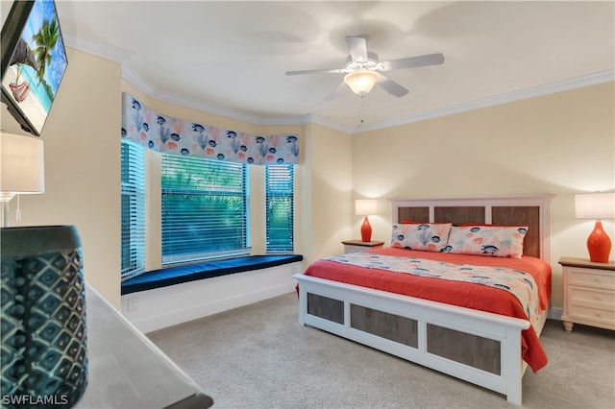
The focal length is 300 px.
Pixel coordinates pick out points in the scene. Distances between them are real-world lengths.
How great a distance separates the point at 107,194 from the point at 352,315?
7.91 feet

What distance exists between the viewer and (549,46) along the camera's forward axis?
259cm

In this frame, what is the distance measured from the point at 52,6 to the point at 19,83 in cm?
39

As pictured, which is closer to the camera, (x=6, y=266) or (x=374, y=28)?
(x=6, y=266)

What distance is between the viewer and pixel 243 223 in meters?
4.47

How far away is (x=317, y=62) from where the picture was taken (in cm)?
284

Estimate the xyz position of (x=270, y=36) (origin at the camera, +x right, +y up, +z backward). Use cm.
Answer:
(-30, 136, -241)

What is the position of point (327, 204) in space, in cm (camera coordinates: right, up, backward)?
(32, -1, -478)

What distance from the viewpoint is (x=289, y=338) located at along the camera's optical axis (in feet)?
9.35

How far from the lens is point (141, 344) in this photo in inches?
21.6

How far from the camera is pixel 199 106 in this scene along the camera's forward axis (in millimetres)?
3918

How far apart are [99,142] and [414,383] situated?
10.3 feet

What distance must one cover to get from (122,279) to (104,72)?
6.43 feet

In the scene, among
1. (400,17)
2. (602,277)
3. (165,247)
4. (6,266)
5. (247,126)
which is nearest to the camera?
(6,266)

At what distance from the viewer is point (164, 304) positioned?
10.4ft

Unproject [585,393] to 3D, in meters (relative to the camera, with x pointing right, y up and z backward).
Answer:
(1.88, -1.28, -2.00)

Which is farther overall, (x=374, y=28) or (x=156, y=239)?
(x=156, y=239)

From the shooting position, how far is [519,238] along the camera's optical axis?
3.32 metres

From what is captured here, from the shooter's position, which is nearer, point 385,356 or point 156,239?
point 385,356

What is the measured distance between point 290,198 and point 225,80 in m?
2.02

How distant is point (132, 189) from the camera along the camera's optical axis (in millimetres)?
3240

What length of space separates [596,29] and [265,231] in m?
4.13

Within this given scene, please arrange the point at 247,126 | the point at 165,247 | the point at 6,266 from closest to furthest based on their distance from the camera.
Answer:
the point at 6,266 → the point at 165,247 → the point at 247,126
